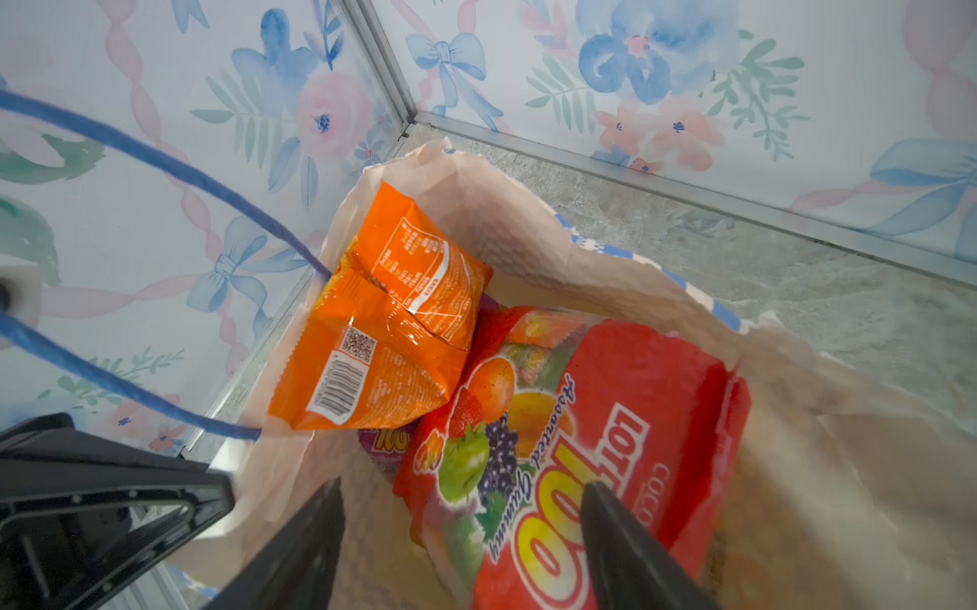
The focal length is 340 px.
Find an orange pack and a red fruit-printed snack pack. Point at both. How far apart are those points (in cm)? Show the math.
Orange pack: at (391, 338), depth ≈ 16.6 cm
Red fruit-printed snack pack: at (607, 401), depth ≈ 12.9 cm
Offset in the image plane ≈ 9.2 cm
Depth offset = 16.6 - 12.9 = 3.7 cm
Straight-line distance = √(offset in the image plane² + depth offset²) = √(9.2² + 3.7²) = 9.9 cm
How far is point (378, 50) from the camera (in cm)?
55.1
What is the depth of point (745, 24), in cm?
29.4
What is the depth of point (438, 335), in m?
0.171
